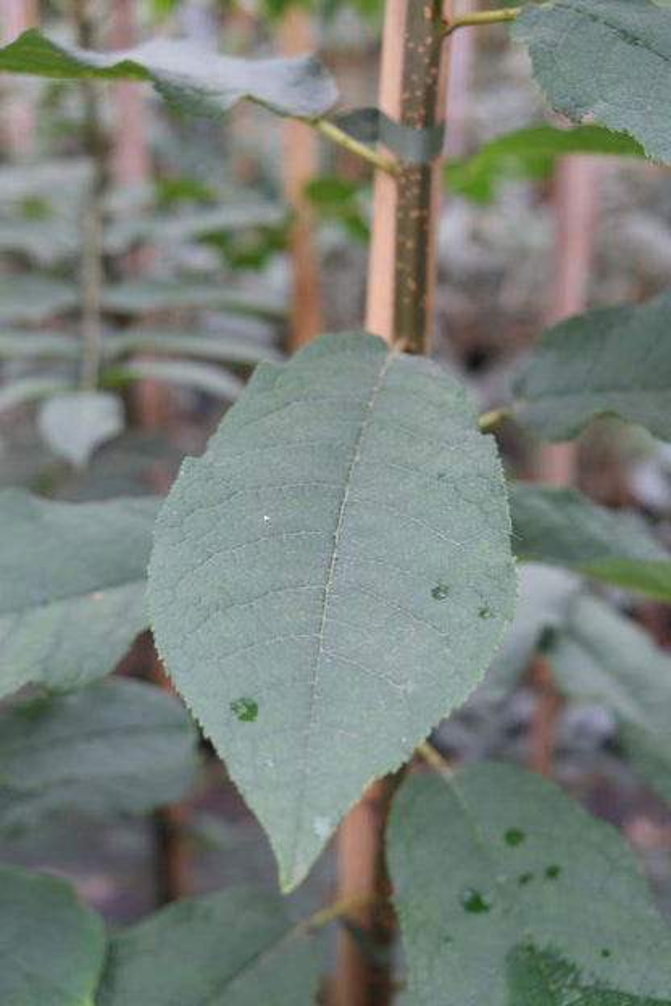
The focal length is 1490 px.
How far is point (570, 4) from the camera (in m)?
0.36
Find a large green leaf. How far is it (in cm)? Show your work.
Position in the image: (329, 579)
Edges: (281, 879), (378, 342)
Size in the image = √((378 − 281)² + (879 − 342)²) = 546 px
Actual size ≈ 12.0 cm
Depth = focal length × actual size ÷ size in the image = 1490 × 12.0 ÷ 546 = 32.7 cm
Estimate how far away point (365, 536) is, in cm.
33.6
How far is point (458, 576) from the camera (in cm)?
32.8
